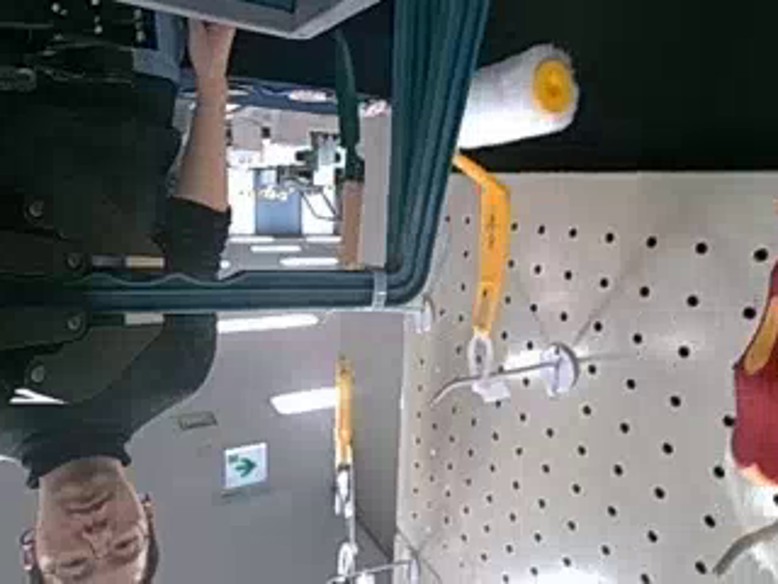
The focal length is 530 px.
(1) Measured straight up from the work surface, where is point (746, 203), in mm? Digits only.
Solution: 15
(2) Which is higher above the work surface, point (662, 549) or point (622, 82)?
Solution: point (662, 549)
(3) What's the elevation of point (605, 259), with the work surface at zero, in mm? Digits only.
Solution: 18
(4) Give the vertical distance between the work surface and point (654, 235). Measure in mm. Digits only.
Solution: 17
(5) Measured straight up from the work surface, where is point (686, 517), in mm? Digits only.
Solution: 21
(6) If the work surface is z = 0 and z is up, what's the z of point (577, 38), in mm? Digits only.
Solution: 0
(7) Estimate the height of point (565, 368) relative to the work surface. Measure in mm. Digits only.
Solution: 24
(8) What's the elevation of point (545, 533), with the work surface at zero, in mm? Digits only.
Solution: 24
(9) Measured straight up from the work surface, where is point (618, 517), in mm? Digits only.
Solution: 23
